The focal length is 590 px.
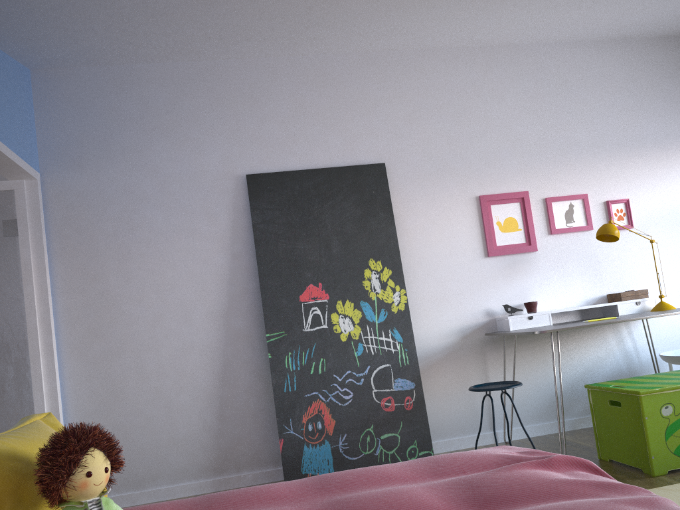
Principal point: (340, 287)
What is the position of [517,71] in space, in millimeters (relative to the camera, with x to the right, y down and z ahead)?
(1309, -1591, 4332)

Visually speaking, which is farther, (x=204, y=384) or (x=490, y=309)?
(x=490, y=309)

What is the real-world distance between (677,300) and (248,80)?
3487mm

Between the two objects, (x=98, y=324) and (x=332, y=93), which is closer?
(x=98, y=324)

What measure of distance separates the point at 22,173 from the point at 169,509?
265cm

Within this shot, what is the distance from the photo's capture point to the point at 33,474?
1227 mm

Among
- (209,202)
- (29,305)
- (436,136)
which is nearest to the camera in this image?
(29,305)

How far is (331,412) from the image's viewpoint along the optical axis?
3694mm

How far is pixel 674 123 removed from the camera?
4.50m

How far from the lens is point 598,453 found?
3285 millimetres

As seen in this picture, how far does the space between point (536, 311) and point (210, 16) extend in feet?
9.30

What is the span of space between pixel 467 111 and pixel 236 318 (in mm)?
2208

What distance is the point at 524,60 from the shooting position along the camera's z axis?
4.35 metres

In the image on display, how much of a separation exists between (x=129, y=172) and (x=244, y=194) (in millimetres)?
750

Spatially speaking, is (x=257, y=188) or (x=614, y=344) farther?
(x=614, y=344)

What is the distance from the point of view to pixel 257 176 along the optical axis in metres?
3.92

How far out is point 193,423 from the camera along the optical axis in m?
3.74

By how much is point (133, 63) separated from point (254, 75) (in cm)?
79

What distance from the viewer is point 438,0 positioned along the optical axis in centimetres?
316

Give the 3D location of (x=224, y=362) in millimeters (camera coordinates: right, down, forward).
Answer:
(-746, 489, 3807)

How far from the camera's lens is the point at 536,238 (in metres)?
4.23

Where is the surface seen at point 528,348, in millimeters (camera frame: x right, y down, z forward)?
(1325, 429, 4139)

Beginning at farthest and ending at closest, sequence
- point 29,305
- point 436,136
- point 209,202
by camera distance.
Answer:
point 436,136
point 209,202
point 29,305
